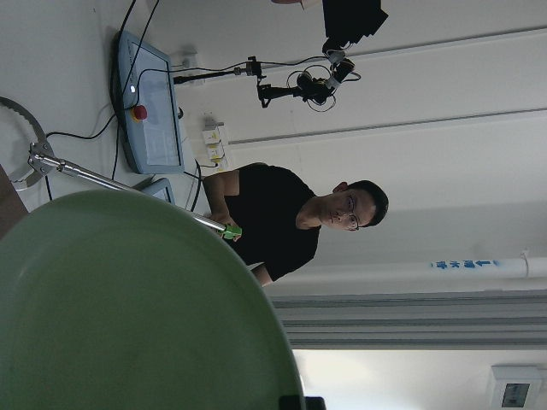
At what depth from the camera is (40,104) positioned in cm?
62.6

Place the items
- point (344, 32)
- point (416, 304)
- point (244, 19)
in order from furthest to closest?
1. point (244, 19)
2. point (344, 32)
3. point (416, 304)

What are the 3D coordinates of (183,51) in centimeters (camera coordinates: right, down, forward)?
(-51.7, -88.9, 226.8)

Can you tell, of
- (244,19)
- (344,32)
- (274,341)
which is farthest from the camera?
(244,19)

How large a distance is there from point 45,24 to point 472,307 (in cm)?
74.2

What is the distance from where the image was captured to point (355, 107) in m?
2.28

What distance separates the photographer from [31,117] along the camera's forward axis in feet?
1.90

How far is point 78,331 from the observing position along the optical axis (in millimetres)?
215

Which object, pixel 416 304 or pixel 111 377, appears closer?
pixel 111 377

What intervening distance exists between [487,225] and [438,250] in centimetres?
32.5

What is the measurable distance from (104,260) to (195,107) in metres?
2.31

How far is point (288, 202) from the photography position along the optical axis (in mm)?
1605

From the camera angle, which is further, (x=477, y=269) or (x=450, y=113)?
(x=477, y=269)

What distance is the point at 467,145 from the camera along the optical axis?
2.26 metres

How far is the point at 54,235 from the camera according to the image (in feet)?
0.69

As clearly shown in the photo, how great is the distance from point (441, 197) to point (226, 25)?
1.60 metres

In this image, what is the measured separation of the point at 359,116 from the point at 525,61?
0.87m

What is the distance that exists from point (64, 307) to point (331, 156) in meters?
2.31

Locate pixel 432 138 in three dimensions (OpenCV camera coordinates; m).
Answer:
(0.906, -0.393, 2.279)

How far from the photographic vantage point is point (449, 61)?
208.4 cm

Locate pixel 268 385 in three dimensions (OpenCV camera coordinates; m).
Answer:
(-0.003, 0.087, 0.195)

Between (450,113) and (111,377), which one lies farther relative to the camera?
(450,113)

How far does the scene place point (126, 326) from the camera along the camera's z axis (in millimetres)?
217
